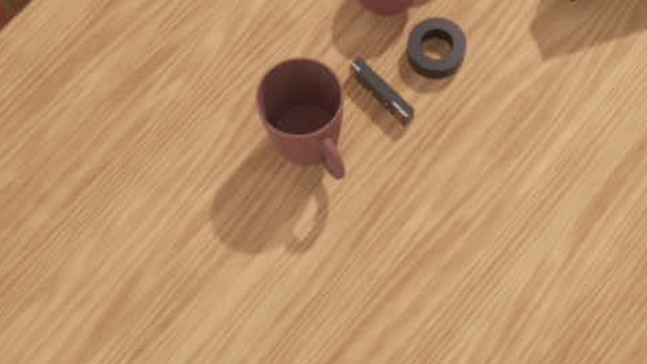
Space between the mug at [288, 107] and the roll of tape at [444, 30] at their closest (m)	0.088
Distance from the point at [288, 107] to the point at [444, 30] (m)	0.165
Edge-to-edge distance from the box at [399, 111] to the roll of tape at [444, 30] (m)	0.034
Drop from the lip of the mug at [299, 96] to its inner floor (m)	0.079
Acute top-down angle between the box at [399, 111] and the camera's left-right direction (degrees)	48
